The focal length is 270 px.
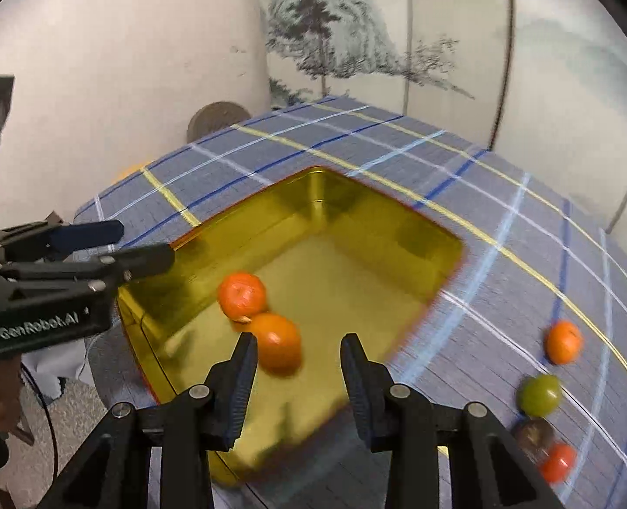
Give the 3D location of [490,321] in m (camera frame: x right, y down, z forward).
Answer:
(0.156, 0.055, 0.193)

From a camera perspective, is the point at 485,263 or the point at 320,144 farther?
the point at 320,144

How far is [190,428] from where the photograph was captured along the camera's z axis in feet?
0.181

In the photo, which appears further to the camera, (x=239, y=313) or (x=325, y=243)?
(x=325, y=243)

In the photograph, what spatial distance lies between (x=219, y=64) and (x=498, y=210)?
66.90 inches

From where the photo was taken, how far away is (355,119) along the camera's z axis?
0.522 meters

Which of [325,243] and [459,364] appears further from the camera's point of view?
[325,243]

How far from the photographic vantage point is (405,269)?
0.765ft

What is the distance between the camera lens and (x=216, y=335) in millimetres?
193

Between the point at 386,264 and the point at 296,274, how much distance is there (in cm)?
8.1

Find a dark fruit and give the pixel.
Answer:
[534,435]

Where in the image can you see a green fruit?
(539, 395)

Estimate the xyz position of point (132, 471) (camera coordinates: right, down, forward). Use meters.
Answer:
(-0.046, 0.055, 0.039)

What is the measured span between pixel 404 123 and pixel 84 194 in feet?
5.370

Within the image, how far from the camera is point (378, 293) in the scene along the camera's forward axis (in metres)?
0.217

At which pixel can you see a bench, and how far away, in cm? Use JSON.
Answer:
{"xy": [497, 221], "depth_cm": 28.6}

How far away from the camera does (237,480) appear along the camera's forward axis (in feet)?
0.389

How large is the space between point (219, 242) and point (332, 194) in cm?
12.6

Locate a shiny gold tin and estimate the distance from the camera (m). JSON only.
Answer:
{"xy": [387, 221], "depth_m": 0.247}

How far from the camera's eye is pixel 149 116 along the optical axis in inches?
46.47

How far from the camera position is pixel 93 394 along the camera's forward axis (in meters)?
0.684
